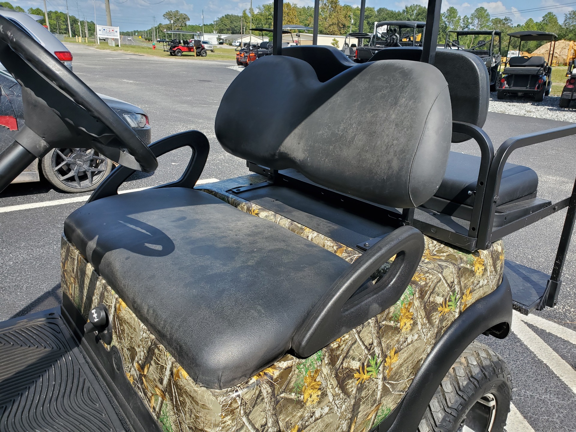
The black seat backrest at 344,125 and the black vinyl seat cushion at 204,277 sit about 2.5 feet from each other.
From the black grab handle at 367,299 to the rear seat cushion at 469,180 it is 2.8 feet.
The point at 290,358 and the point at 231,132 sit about 4.5 feet from each other.
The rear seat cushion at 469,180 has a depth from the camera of 7.9 feet.
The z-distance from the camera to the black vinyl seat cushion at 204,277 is 6.3 feet.
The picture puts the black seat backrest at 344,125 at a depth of 7.4 feet.
